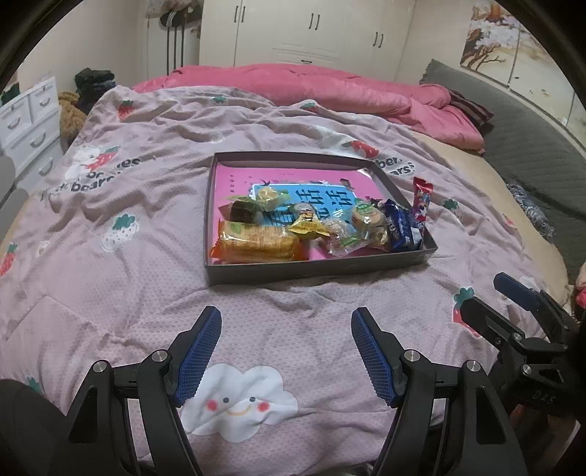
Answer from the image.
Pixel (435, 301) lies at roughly 24.5 cm from the camera.
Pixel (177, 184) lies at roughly 29.9 cm from the camera.
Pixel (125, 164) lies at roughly 29.7 cm from the camera.
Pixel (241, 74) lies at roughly 60.6 cm from the camera.
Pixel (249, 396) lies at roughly 15.7 cm from the camera.
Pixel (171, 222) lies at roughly 26.1 cm from the camera.
